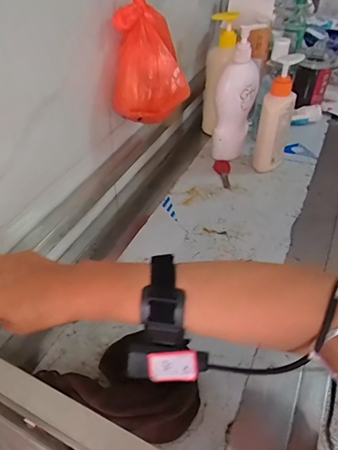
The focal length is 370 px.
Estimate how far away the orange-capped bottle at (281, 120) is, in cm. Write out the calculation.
Opposite edges: (288, 54), (264, 173)
Real span: about 20.3 cm
Apparent span = sqrt((288 - 264)^2 + (173 - 54)^2) = 121 px
Distance = focal length * real span / apparent span = 370 * 20.3 / 121 = 62.1 cm
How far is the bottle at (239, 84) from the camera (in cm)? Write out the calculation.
Opposite edges: (254, 24), (219, 160)
Real span: about 24.1 cm
Apparent span = sqrt((254 - 219)^2 + (160 - 24)^2) = 140 px
Distance = focal length * real span / apparent span = 370 * 24.1 / 140 = 63.7 cm
